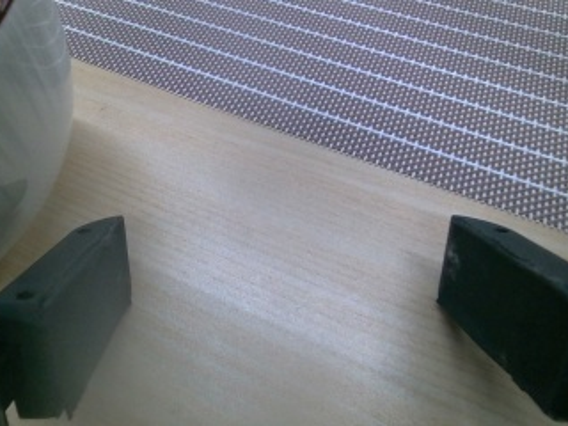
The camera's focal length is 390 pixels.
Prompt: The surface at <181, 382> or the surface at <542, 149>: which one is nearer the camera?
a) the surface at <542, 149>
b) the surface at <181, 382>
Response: b) the surface at <181, 382>

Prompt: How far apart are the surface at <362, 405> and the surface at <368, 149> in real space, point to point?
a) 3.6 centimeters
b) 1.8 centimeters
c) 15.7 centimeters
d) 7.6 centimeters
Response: d) 7.6 centimeters

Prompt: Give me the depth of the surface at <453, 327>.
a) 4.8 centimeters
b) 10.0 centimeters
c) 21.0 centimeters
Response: b) 10.0 centimeters

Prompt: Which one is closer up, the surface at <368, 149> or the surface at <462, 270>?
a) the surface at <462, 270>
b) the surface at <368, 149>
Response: a) the surface at <462, 270>

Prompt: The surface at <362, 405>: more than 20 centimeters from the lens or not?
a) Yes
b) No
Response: b) No

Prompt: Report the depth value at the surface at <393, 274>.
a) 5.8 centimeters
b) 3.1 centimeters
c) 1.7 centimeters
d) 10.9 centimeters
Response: d) 10.9 centimeters

